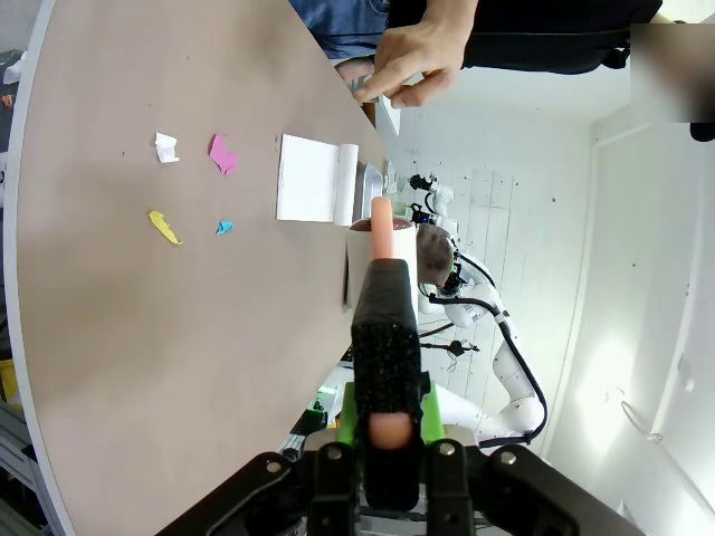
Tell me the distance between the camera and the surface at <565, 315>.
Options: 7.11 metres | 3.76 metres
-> 3.76 metres
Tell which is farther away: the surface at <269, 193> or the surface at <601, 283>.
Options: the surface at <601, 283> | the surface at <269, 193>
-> the surface at <601, 283>
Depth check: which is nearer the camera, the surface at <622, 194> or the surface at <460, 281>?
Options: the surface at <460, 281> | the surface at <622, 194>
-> the surface at <460, 281>
